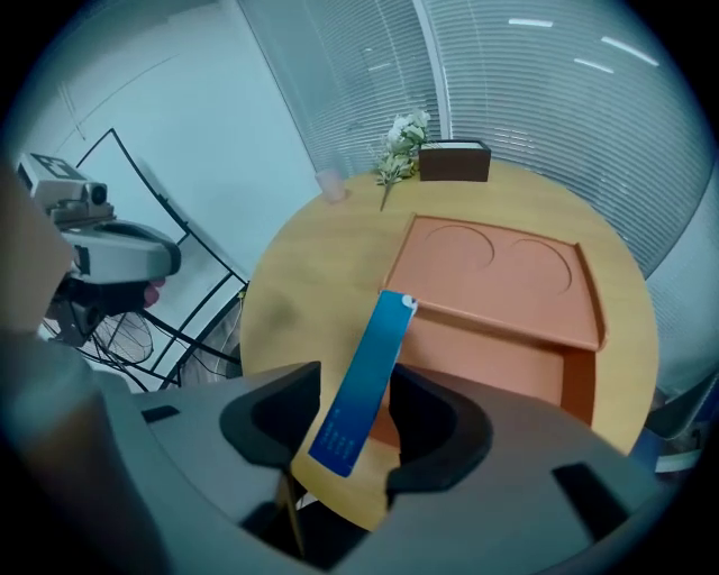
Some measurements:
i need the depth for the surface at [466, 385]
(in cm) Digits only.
5.7

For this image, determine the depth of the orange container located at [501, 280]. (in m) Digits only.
0.148

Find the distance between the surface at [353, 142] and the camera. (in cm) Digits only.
87.3

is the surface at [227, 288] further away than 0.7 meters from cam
Yep.

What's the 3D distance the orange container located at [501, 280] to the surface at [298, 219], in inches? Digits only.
21.5

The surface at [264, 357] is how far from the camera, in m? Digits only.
0.244

